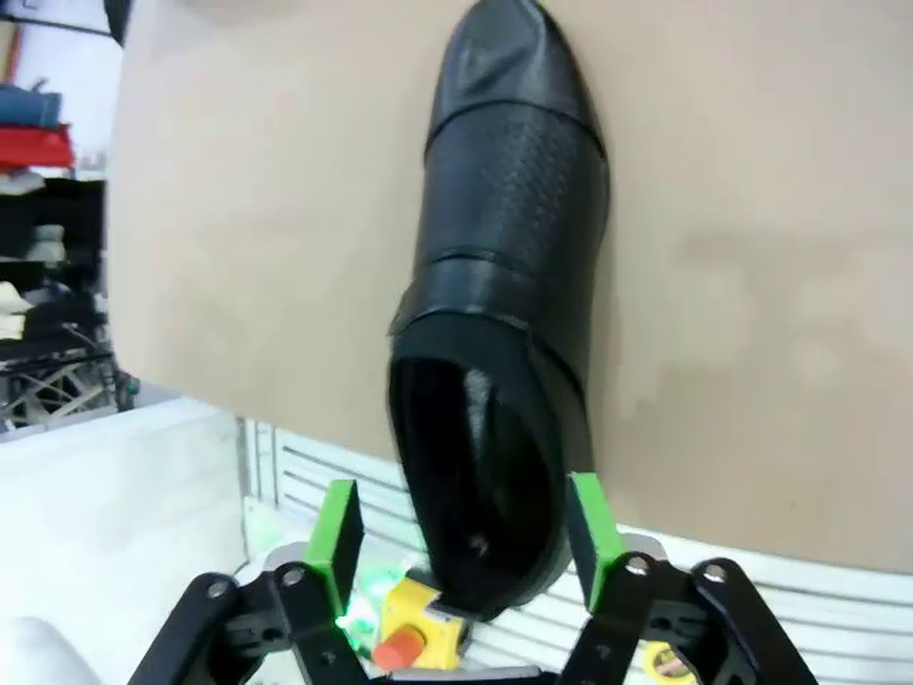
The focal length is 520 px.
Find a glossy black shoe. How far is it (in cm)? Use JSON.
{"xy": [490, 331], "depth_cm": 16.3}
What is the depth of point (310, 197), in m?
0.303
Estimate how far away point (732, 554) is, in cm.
34.5
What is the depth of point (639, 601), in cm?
8.9
